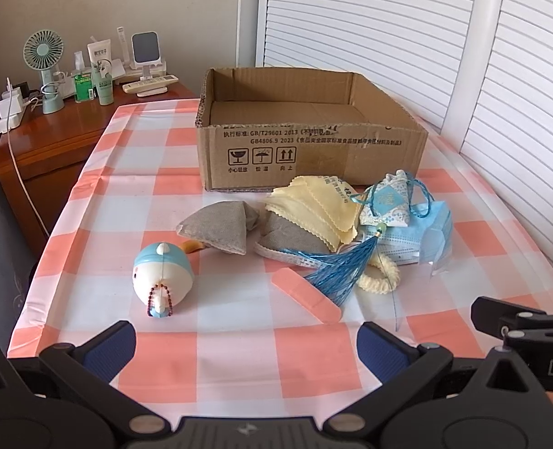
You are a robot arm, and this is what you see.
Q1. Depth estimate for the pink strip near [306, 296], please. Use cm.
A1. 26.0 cm

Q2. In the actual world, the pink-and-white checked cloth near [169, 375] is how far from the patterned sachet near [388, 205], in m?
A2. 0.230 m

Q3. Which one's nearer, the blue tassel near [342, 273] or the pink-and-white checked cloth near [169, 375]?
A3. The pink-and-white checked cloth

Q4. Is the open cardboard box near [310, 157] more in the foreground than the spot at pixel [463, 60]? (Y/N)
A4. Y

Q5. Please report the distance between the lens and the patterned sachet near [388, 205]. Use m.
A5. 0.298 m

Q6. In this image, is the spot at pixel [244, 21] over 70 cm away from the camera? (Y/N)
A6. Y

